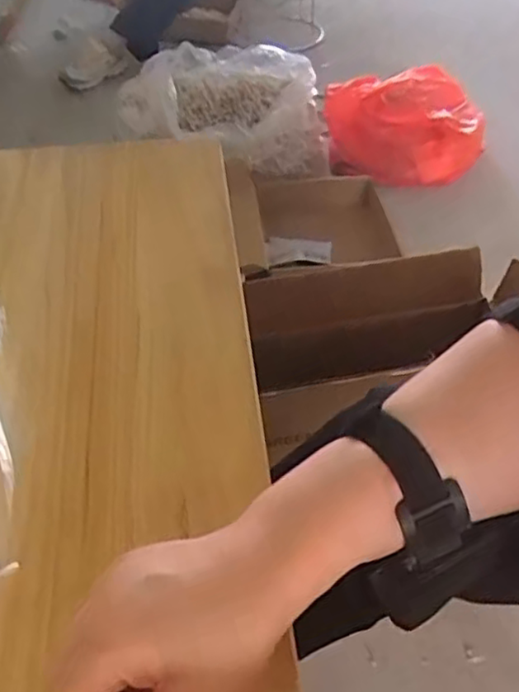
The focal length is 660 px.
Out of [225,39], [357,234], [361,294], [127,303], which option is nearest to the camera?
[127,303]

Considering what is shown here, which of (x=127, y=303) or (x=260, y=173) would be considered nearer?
(x=127, y=303)

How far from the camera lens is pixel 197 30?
190.0 cm

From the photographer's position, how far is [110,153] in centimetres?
71.0

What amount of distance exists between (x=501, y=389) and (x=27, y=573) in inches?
11.00

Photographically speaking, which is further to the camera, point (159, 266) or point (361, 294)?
point (361, 294)

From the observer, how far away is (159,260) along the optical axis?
620mm

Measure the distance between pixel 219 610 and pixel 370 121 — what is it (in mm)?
1313

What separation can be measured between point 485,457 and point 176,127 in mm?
1268

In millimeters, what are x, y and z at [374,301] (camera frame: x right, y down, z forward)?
(138, -54, 802)

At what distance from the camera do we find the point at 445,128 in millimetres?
1438

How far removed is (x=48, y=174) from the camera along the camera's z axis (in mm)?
681

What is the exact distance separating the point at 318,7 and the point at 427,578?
2185 millimetres

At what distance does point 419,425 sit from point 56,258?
0.417m

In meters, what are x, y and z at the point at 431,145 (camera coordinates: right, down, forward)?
(0.377, -0.438, 1.446)

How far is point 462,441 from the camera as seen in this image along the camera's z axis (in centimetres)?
34.1

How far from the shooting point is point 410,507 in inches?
12.88

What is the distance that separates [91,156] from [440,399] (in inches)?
19.88

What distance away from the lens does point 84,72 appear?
1.830 metres

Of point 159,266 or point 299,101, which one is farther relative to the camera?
point 299,101

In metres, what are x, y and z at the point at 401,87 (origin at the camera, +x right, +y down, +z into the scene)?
(0.318, -0.579, 1.474)

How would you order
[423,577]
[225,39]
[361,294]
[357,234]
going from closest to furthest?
[423,577] → [361,294] → [357,234] → [225,39]

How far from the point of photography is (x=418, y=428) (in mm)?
342
